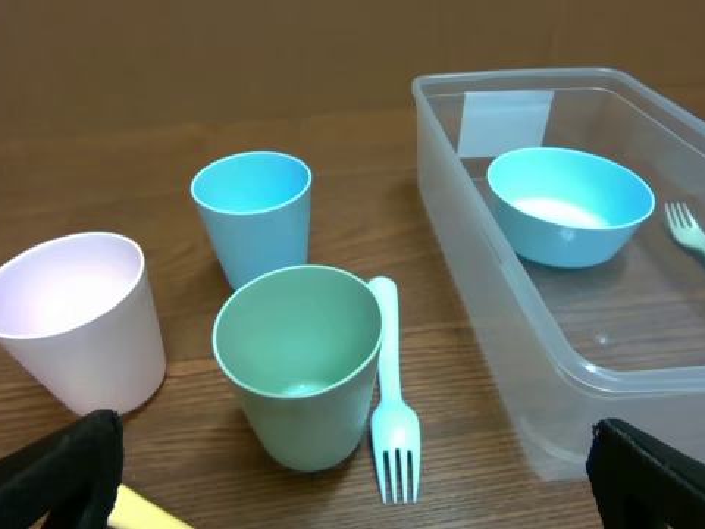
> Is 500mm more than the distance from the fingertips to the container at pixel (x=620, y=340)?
Yes.
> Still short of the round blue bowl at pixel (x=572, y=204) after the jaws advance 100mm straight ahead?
Yes.
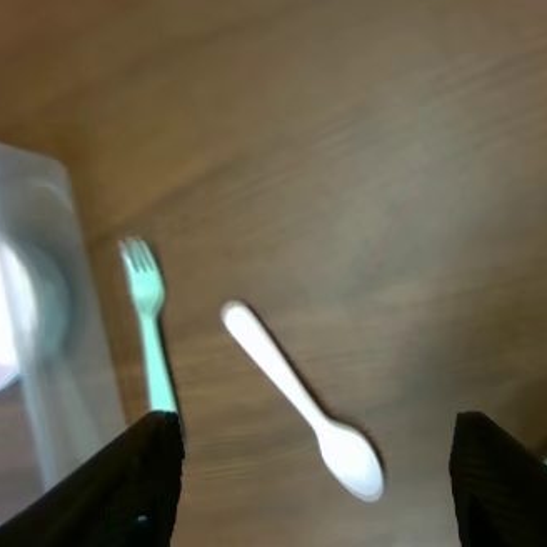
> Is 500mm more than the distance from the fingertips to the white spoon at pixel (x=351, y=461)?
Yes.
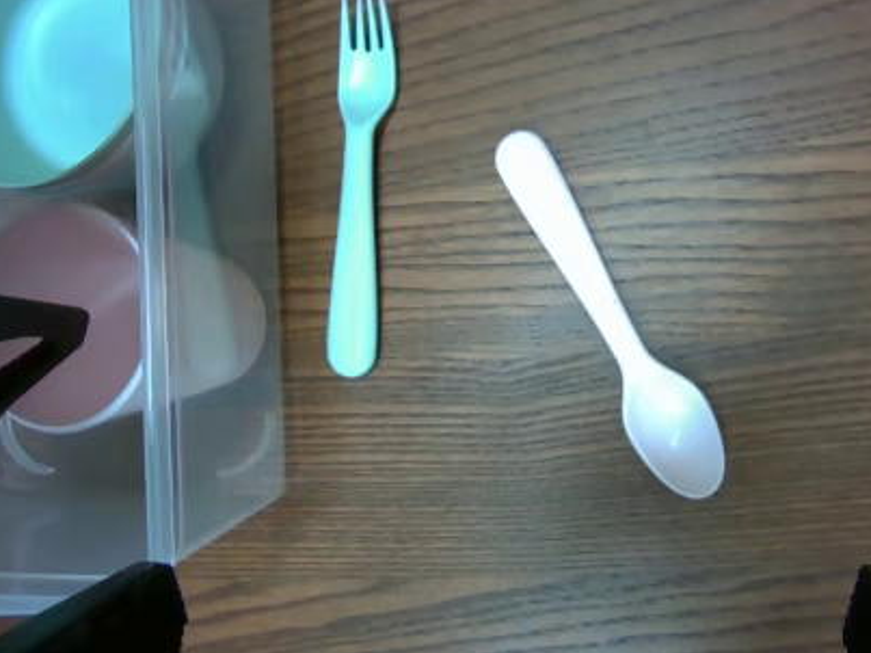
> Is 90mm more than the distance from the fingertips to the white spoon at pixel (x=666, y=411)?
No.
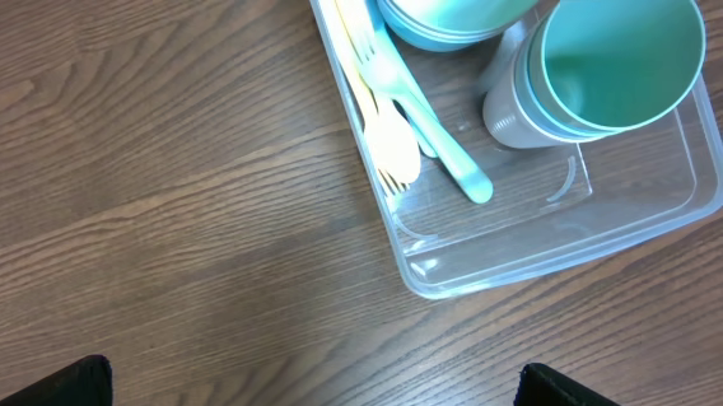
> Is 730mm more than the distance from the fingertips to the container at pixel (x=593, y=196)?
Yes.
